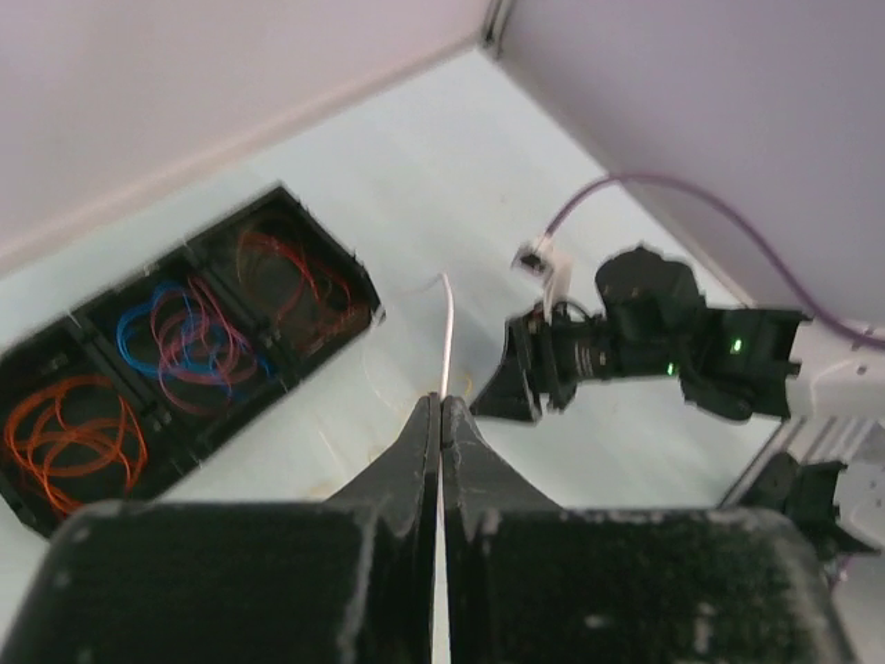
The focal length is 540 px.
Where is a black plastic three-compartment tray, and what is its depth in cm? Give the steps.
Pixel: (72, 349)
Edges: (121, 283), (221, 444)
Size in pixels = √((221 - 121)² + (444 - 283)²) = 190 px
Physical size ≈ 18.1 cm
Depth = focal length · physical size / size in pixels = 540 · 18.1 / 190 = 51.4 cm
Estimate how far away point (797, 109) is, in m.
0.648
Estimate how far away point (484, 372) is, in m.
0.642
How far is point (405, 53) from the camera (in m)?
0.809
